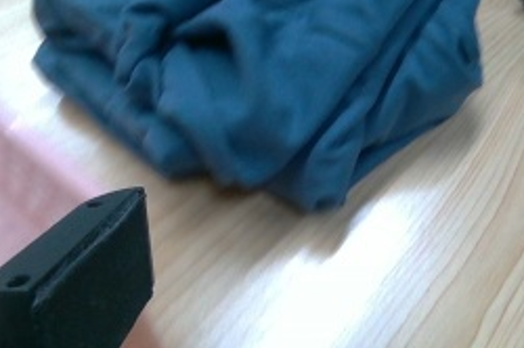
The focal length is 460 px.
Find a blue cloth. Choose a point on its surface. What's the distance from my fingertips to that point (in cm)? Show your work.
Where the fingertips would meet: at (349, 206), depth ≈ 11.2 cm
Blue cloth: at (267, 59), depth ≈ 19.3 cm
Forward = object depth - fingertip depth = 19.3 - 11.2 = 8.1 cm
Right of the fingertips ≈ -2.7 cm
Down from the fingertips ≈ -5.7 cm
Straight-line distance = √(forward² + right² + down²) = √(8.1² + (-2.7)² + (-5.7)²) = 10.3 cm
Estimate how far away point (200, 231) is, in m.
0.21
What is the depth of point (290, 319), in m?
0.18
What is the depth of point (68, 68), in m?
0.24
